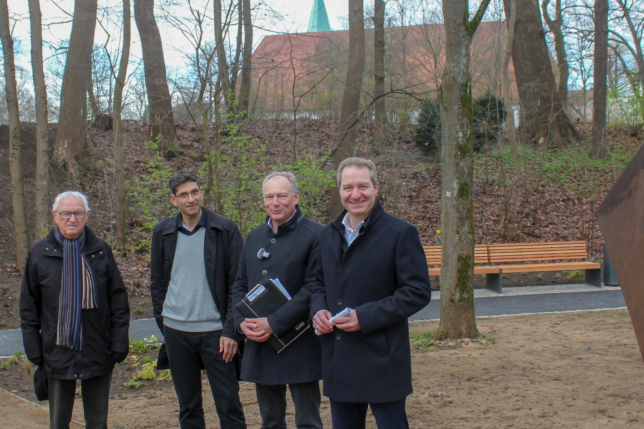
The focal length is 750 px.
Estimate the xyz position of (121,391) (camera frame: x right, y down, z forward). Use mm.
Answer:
(-1734, 1536, 6344)

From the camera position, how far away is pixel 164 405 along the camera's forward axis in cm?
585

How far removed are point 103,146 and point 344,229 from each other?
53.9 ft

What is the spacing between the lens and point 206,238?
13.6 ft

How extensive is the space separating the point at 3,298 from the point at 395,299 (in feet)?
27.9

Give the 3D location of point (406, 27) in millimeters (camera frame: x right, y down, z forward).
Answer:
(3305, -7346, 29584)

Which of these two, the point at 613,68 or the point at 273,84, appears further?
the point at 613,68

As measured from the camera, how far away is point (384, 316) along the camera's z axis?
3.24 meters

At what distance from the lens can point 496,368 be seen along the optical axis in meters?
6.79

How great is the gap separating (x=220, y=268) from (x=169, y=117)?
1358cm

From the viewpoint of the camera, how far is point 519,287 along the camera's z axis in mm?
12507

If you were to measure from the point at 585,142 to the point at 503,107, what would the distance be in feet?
10.1

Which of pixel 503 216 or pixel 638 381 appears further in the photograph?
pixel 503 216

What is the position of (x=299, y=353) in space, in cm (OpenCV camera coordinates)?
(-12, 69, 368)

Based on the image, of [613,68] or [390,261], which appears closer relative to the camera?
[390,261]

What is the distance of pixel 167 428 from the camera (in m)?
5.26

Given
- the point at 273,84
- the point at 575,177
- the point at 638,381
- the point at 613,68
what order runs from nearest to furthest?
1. the point at 638,381
2. the point at 575,177
3. the point at 273,84
4. the point at 613,68

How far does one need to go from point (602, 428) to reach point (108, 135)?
17106 mm

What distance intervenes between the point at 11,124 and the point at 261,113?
313 inches

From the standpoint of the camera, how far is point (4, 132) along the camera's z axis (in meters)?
19.1

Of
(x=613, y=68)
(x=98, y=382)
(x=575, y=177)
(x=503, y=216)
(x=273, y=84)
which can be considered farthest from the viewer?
(x=613, y=68)

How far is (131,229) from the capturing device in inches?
558

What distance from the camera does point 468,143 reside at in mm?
7928
